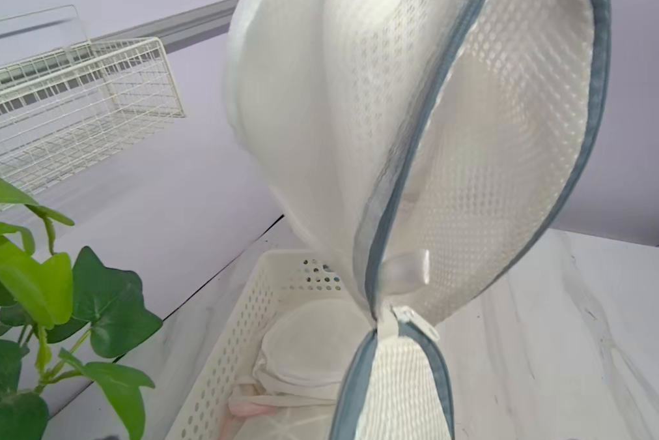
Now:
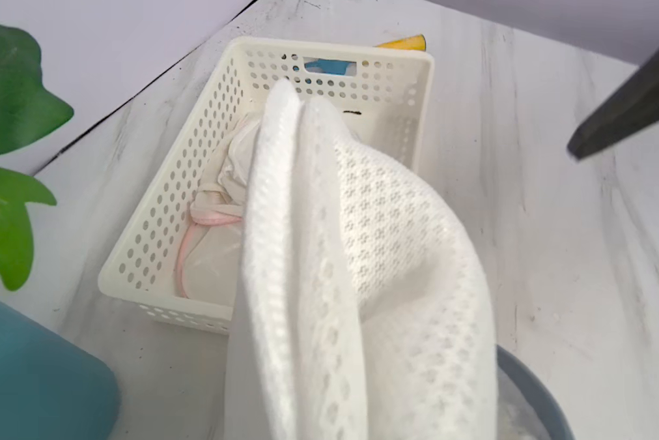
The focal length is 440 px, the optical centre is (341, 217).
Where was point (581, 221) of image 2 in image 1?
[587, 382]
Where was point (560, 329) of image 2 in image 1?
out of view
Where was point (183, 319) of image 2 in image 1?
out of view
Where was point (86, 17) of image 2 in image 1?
[149, 248]
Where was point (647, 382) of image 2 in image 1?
out of view
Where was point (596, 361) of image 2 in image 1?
out of view
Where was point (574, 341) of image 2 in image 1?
out of view
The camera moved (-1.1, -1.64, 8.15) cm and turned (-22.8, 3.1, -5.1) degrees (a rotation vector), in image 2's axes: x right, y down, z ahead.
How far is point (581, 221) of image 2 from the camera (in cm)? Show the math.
Match in image 1: (587, 382)
Lens distortion: small, but non-square pixels can throw off triangulation
Depth ≈ 47.3 cm
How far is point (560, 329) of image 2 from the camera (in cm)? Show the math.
Match in image 1: out of view, so can't triangulate
Depth ≈ 40.9 cm
